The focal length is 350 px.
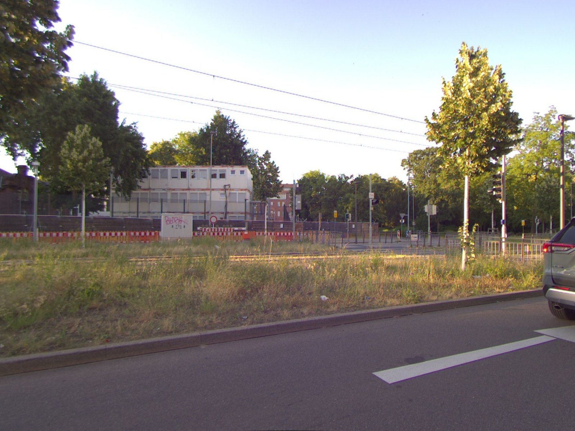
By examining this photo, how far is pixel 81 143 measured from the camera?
60.3 feet

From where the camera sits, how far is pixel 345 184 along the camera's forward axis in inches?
2925

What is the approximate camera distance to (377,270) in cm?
854

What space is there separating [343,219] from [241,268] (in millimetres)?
42900

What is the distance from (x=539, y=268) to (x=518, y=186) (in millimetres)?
71586

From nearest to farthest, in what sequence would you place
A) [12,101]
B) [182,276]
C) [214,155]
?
[12,101] → [182,276] → [214,155]

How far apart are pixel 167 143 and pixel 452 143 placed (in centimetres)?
6519

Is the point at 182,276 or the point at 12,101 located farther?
the point at 182,276

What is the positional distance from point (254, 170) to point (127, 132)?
21071 millimetres

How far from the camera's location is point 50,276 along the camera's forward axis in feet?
20.4

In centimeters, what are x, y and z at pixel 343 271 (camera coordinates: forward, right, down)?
(832, 133, 127)

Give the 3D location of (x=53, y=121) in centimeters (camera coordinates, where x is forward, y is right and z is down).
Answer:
(3093, -2037, -782)

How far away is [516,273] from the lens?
8.42 metres

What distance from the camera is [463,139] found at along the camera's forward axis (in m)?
9.46

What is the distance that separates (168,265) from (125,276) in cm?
102

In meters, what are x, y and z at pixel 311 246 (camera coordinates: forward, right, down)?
(20.03, 1.36, 1.67)

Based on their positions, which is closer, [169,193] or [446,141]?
[446,141]

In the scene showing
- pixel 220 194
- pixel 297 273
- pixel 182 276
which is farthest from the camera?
pixel 220 194

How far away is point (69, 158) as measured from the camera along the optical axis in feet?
56.2

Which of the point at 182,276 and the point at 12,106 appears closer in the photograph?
the point at 12,106

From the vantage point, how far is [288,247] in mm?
18964

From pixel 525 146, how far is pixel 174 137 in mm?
64294

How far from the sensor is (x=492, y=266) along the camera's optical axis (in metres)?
8.70
